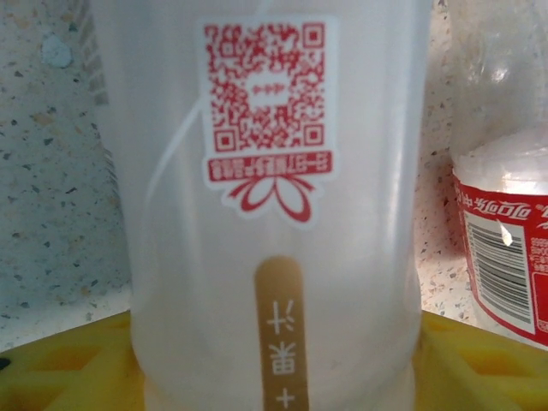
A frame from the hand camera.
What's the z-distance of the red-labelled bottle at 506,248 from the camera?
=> 8.7 centimetres
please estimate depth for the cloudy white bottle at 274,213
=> 4.6 centimetres
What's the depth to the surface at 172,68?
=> 4.2 centimetres
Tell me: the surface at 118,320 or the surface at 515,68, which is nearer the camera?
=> the surface at 118,320
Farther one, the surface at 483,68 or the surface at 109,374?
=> the surface at 483,68
